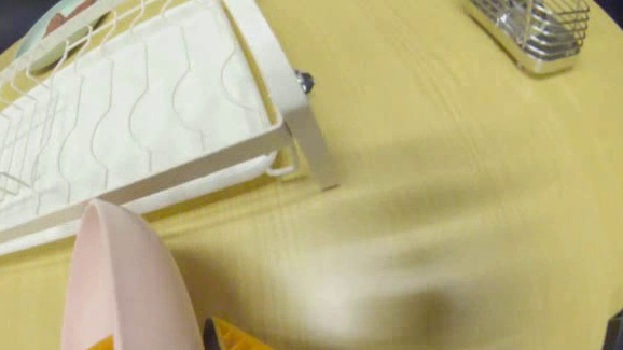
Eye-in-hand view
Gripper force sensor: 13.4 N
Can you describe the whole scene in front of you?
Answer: A white wire dish rack with a tray stands on the left of a light wooden table, and part of a plate or bowl shows behind it. A pale pink dish is seen edge-on at the lower left, next to orange gripper parts. A shiny metal wire holder sits at the top right, and the middle of the table is clear.
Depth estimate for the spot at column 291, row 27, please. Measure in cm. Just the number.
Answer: 28.2
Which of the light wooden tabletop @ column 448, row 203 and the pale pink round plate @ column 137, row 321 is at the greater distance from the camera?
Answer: light wooden tabletop
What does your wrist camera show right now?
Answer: I see a light wooden tabletop with a white wire dish rack, a pale pink dish held near the bottom edge, and a small metal wire holder at the top right.
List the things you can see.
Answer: A white dish rack, a pale pink dish, a metal wire holder, part of a plate or bowl, and a wooden table.
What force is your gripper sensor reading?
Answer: 13.4 N
